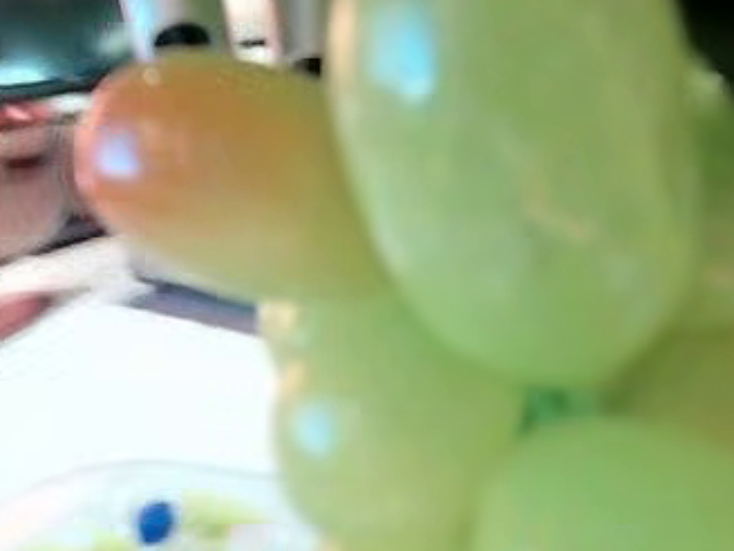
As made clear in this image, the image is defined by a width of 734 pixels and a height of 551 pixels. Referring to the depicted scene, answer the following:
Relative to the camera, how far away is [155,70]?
65 millimetres

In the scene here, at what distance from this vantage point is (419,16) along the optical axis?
0.150ft

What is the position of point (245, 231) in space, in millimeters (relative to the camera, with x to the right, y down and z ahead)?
(-10, -4, 61)

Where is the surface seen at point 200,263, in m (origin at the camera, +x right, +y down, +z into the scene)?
(-0.016, -0.001, 0.068)

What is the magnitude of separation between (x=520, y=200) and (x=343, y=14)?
0.020 metres

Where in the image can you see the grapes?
(520, 337)

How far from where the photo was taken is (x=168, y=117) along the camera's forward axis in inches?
2.41

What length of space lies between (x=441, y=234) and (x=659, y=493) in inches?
0.88

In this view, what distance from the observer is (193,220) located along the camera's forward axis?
6.2 centimetres

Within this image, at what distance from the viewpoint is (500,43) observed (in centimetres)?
4.3

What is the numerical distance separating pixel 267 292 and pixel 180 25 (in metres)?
0.056

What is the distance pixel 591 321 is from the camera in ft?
0.154

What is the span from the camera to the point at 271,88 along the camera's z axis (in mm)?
62

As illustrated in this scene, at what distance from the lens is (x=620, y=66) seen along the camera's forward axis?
0.043 m
